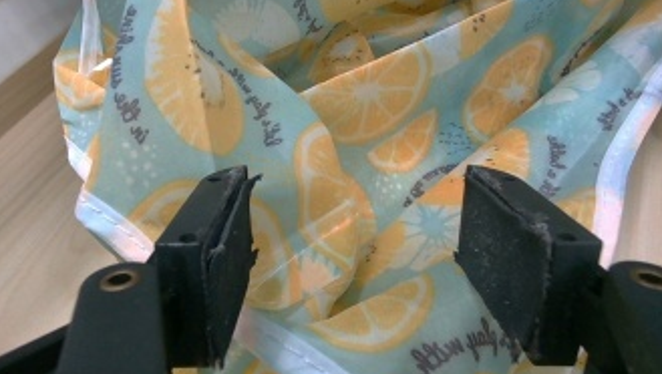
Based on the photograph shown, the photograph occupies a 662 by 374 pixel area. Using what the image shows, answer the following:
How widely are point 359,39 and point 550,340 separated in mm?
174

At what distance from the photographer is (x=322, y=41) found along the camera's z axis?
0.685 ft

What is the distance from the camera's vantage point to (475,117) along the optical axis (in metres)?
0.205

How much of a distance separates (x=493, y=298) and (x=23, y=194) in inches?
9.28

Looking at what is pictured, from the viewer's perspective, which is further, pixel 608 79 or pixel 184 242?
pixel 608 79

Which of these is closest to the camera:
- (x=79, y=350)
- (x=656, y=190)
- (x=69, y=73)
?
(x=79, y=350)

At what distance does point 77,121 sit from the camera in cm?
16.5

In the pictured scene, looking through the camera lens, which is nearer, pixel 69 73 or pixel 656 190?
pixel 69 73

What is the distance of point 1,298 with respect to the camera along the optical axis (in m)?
0.193

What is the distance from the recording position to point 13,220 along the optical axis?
0.705ft

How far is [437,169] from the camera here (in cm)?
20.2

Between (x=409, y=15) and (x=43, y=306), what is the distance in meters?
0.217

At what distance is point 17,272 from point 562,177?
0.787ft

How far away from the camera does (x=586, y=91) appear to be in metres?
0.183

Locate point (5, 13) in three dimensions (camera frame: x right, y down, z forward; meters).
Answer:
(-0.153, -0.082, 0.196)

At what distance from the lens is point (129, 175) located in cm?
12.3

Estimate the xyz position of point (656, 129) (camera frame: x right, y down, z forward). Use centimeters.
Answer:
(17.3, -3.1, 23.2)
